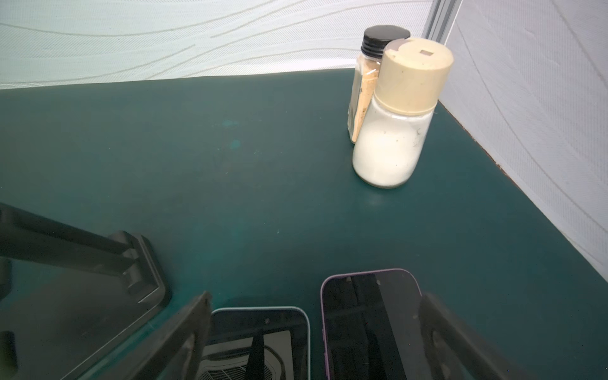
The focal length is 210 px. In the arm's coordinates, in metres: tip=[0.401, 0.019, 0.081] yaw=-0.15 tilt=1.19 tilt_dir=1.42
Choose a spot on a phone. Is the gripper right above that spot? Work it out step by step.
Phone: pixel (258, 339)
Where the gripper would land: (311, 331)
Offset right in the image ≈ -0.034 m
Offset up in the image ≈ -0.004 m
Image right, in the arm's axes = (cos(yaw), sin(yaw)) = (cos(-0.15), sin(-0.15)) = (0.989, -0.149)
Image up, in the arm's axes = (-sin(yaw), cos(yaw)) = (0.149, 0.989)
Move = offset right × image right + offset up × image up = -0.034 × (0.989, -0.149) + (-0.004) × (0.149, 0.989) = (-0.034, 0.001) m
Goal = tip + move = (0.401, 0.019) + (-0.034, 0.001) = (0.367, 0.020) m
Length of the move = √((-0.034)² + 0.001²) = 0.034 m
Lined up (within 0.02 m)? 0.034 ≥ 0.02, so no
